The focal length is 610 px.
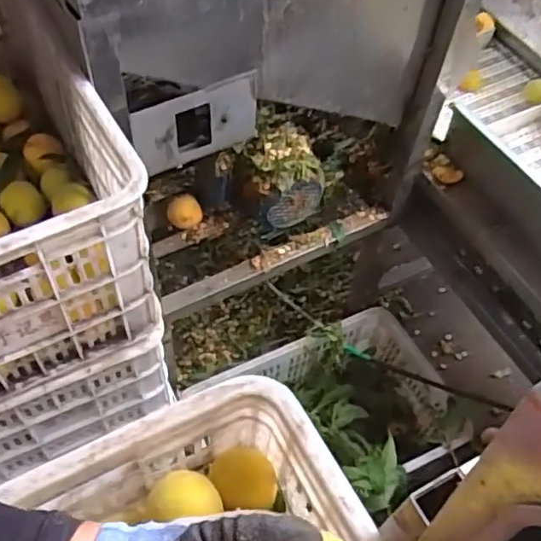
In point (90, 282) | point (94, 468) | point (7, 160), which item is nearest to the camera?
point (94, 468)

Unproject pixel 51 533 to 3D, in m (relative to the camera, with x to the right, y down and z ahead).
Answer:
(-0.125, 0.151, 0.328)

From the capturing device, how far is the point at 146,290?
0.768m

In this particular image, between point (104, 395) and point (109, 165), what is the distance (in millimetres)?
345

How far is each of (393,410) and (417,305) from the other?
1.640 feet

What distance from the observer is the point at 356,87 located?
1.039 m

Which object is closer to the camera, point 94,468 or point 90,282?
point 94,468

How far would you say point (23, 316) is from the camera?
66.0 centimetres

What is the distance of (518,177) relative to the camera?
49.17 inches

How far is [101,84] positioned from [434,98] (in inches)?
25.11

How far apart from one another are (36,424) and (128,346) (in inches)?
6.98

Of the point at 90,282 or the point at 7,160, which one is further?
the point at 7,160

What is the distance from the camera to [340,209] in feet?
4.684

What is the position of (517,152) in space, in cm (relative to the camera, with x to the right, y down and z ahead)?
(53.9, -25.1, 143.5)

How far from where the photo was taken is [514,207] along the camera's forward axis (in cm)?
125.9

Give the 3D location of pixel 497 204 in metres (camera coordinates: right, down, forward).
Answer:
(0.444, -0.123, 1.274)

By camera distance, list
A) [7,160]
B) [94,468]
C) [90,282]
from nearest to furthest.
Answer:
[94,468] < [90,282] < [7,160]

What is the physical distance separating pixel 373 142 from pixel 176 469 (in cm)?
97.2

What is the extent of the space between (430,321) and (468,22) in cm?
93.6

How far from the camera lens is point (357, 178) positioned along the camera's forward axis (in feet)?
4.565

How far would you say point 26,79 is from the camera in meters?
0.969

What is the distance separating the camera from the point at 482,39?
5.295 ft

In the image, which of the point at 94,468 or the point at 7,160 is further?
the point at 7,160
